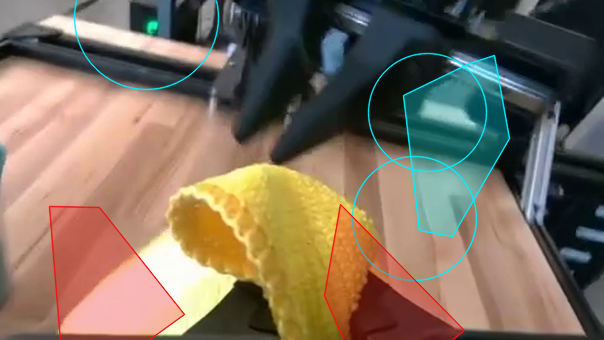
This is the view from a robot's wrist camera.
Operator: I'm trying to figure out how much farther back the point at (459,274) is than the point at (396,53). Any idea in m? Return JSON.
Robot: {"estimate_m": 0.245}
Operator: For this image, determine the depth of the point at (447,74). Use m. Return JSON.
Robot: {"estimate_m": 0.187}
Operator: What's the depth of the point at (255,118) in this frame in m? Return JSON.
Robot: {"estimate_m": 0.184}
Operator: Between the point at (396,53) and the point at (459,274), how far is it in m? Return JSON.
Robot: {"estimate_m": 0.310}
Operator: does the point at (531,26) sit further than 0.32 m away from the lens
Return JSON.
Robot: {"estimate": false}
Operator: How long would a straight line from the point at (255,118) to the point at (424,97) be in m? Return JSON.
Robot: {"estimate_m": 0.077}
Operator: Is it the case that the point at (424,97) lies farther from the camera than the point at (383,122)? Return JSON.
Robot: {"estimate": false}
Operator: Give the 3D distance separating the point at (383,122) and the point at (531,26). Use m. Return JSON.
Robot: {"estimate_m": 0.451}
